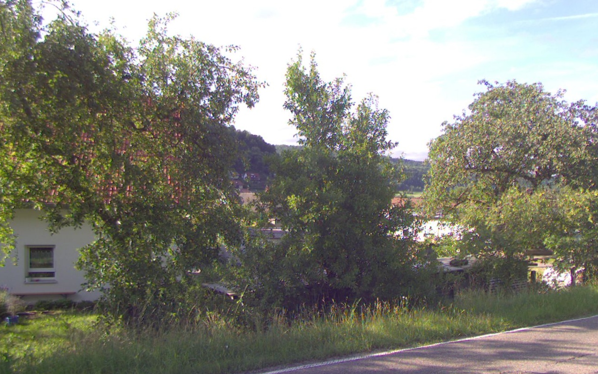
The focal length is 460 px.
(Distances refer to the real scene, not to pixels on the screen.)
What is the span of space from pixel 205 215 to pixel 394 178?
15.2 feet

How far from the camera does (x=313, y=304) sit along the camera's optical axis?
31.8ft

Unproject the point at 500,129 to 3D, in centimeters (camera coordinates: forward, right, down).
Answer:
(1548, 659, -177)

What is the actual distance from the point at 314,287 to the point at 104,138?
18.6 feet

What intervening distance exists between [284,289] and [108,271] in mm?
3265

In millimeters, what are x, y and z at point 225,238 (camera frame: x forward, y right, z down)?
(10158, -1644, 1094)

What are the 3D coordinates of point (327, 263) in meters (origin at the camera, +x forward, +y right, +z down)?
(8.21, 0.51, 1.32)

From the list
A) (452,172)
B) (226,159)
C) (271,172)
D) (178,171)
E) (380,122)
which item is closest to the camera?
(380,122)

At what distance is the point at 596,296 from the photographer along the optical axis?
9461mm

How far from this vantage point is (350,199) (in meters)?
10.3

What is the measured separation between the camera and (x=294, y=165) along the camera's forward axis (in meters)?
9.71

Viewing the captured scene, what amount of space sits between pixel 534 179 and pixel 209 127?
1050cm

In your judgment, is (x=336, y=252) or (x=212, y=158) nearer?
(x=336, y=252)

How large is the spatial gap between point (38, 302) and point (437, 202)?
49.6ft

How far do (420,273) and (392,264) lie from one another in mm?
2092

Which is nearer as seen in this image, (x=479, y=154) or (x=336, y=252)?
(x=336, y=252)

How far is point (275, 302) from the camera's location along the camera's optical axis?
7.90 m

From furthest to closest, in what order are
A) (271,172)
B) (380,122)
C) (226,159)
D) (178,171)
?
(226,159) → (178,171) → (271,172) → (380,122)

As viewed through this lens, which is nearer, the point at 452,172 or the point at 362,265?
the point at 362,265

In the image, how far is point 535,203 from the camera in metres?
12.0

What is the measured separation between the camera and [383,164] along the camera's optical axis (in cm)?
838

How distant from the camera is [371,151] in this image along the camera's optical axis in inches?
346

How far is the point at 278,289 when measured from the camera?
851 centimetres
